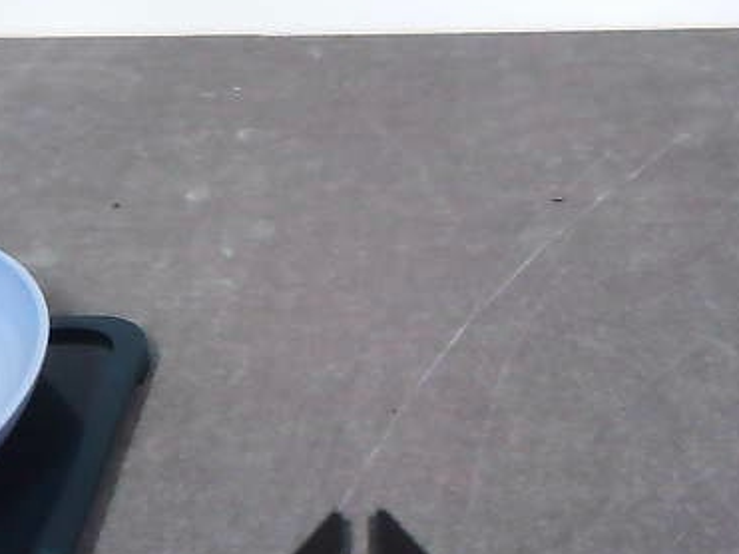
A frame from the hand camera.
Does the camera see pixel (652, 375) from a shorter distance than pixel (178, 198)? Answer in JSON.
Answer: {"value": true}
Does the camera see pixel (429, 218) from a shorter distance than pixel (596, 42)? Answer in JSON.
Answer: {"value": true}
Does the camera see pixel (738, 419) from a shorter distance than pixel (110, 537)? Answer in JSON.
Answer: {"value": false}
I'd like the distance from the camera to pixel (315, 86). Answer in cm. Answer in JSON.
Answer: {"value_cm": 62.0}
